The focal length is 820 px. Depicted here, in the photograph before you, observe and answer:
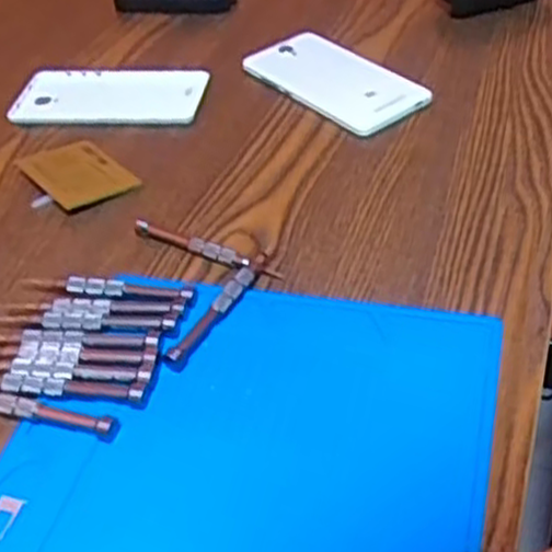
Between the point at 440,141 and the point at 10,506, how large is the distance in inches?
14.24

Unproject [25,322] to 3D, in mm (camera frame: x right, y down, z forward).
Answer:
(-137, 26, 471)

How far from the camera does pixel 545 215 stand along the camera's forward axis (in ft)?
1.647

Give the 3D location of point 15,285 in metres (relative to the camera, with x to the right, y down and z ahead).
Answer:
(-0.153, 0.005, 0.504)

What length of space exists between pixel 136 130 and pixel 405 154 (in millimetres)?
206

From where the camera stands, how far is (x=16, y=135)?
0.640 meters

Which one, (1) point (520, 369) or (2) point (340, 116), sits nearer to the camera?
(1) point (520, 369)

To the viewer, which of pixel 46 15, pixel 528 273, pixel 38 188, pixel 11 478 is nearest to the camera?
pixel 11 478

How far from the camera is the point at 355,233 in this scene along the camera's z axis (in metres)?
0.513

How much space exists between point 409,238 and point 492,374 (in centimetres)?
11.6

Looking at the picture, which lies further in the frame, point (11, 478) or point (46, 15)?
point (46, 15)

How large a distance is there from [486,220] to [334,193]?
10.4cm

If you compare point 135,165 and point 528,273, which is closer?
point 528,273

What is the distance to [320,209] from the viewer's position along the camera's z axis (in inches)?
21.00

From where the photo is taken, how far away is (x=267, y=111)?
0.635m

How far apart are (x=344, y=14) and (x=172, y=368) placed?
1.473 ft

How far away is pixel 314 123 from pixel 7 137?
22.9 cm

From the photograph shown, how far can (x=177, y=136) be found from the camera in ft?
2.027

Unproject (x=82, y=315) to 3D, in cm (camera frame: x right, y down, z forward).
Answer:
(-10.6, 2.2, 46.7)

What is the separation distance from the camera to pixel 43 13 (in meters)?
0.805

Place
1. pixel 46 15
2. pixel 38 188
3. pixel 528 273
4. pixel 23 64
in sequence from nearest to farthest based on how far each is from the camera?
pixel 528 273 → pixel 38 188 → pixel 23 64 → pixel 46 15

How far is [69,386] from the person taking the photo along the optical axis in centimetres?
43.1

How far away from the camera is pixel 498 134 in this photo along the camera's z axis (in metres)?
0.578
